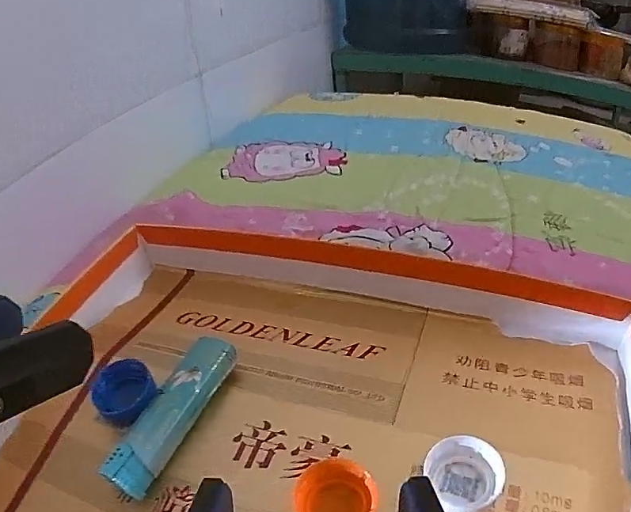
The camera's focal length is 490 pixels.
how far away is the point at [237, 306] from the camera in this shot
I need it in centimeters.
I'd estimate 27.3 cm.

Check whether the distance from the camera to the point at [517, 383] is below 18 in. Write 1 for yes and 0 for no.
1

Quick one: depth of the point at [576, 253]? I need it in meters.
That's 0.311 m.

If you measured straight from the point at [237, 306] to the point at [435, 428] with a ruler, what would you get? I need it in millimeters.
Around 133 mm.

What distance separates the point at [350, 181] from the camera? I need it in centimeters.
I'd say 41.3 cm.

